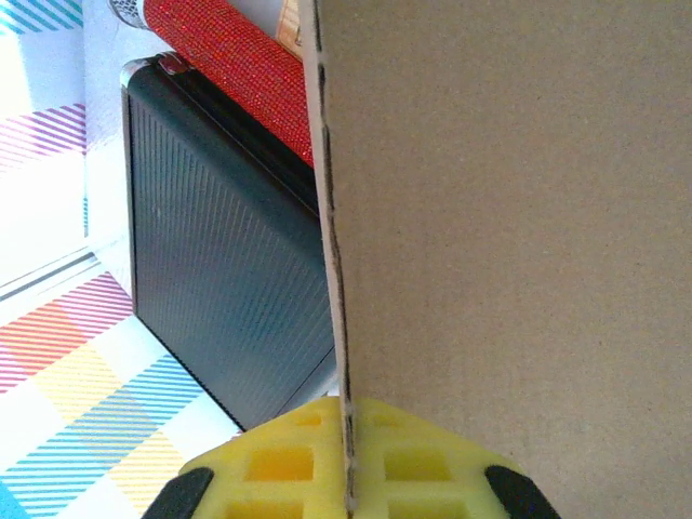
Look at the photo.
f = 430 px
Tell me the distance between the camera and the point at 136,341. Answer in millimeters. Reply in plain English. 689 millimeters from the camera.
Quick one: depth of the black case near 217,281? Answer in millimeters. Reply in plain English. Depth: 286 millimeters.
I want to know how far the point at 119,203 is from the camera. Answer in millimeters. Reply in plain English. 499 millimeters.
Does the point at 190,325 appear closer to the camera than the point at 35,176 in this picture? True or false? True
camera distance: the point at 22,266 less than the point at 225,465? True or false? False
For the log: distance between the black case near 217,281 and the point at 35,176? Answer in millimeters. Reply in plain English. Estimated: 341 millimeters.
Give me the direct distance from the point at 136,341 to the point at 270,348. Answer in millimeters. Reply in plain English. My estimate is 498 millimeters.
